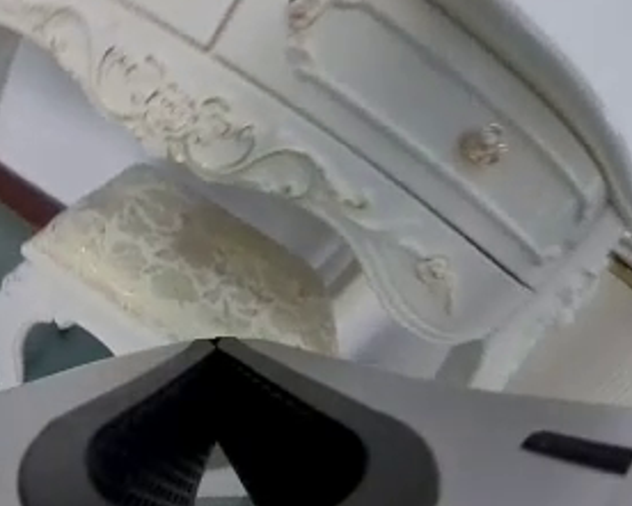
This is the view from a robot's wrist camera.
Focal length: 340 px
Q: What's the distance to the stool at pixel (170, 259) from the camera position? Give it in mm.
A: 322
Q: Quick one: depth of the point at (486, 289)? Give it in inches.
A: 13.1
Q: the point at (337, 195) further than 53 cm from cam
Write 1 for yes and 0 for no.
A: 0
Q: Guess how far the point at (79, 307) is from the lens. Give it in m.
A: 0.278
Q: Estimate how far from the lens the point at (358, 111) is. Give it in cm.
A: 24.5
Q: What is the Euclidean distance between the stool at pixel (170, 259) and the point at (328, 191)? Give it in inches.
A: 6.7
